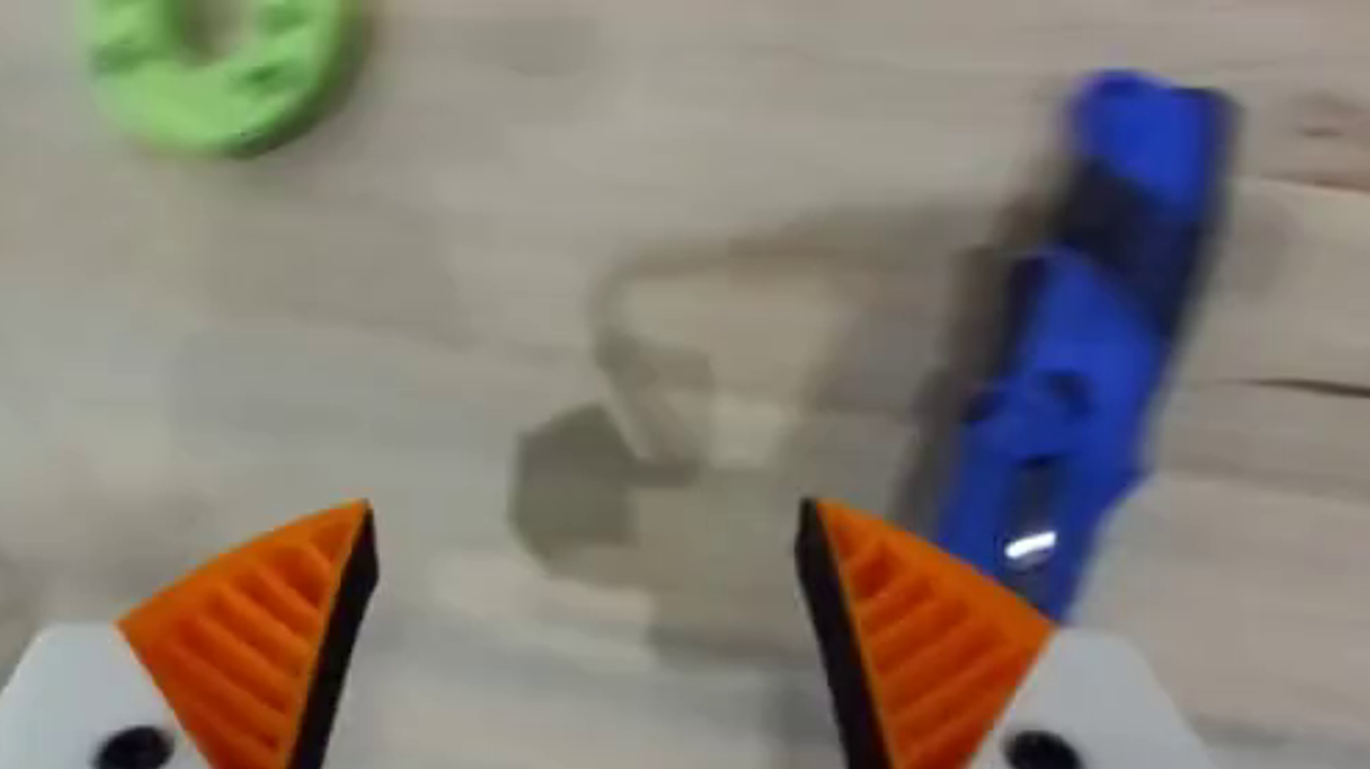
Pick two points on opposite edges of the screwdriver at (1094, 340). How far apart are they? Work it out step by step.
True span ≈ 4.9 cm
Opposite edges: (1005, 306), (1170, 369)
Span in the image = √((1170 − 1005)² + (369 − 306)²) = 177 px
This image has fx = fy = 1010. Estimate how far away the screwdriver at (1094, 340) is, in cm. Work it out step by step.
Distance from the camera = focal length × true span / span in the image = 1010 × 4.9 / 177 = 28.0 cm
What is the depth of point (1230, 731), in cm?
33.8
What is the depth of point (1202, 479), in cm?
32.7
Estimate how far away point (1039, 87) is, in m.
0.317
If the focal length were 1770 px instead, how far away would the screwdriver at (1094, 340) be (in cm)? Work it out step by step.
Distance from the camera = focal length × true span / span in the image = 1770 × 4.9 / 177 = 49.0 cm
